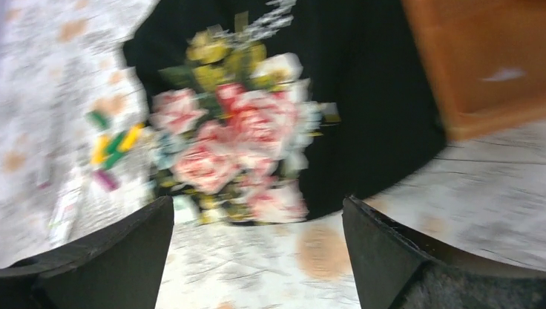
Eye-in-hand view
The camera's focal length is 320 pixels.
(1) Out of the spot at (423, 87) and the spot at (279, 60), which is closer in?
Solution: the spot at (423, 87)
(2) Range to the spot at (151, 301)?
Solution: about 11.6 centimeters
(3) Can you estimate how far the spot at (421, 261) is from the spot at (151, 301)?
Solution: about 9.5 centimeters
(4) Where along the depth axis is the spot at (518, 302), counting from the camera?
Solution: about 5.1 centimeters
